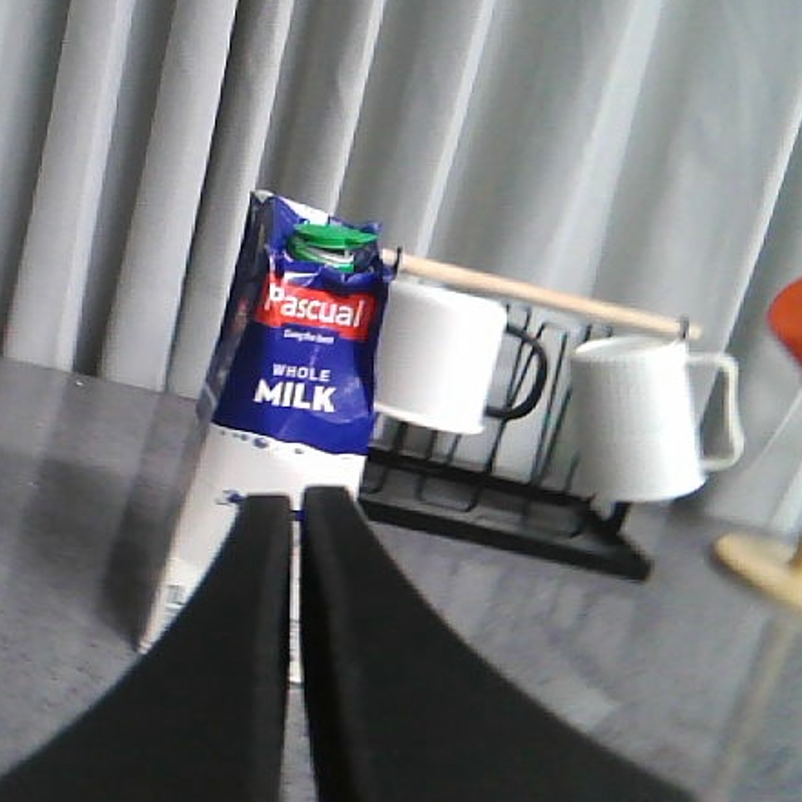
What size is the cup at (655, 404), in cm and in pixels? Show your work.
Real size ≈ 10.8 cm
Opposite edges: (650, 337), (663, 497)
Apparent size = sqrt((663 - 650)^2 + (497 - 337)^2) = 161 px
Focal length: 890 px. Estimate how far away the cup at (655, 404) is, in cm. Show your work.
Depth = focal length * real size / apparent size = 890 * 10.8 / 161 = 59.7 cm
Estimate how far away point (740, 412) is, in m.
0.872
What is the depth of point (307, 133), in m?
0.783
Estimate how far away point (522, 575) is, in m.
0.589
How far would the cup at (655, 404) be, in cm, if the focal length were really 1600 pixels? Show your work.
Depth = focal length * real size / apparent size = 1600 * 10.8 / 161 = 107.3 cm
